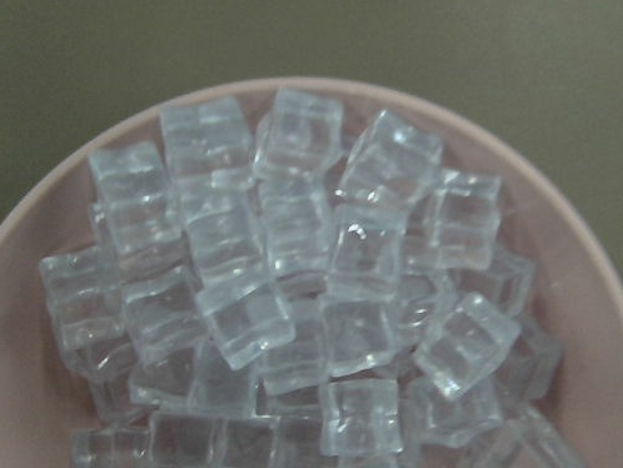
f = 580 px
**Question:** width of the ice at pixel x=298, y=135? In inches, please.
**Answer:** 1.0

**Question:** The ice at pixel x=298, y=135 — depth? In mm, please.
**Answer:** 176

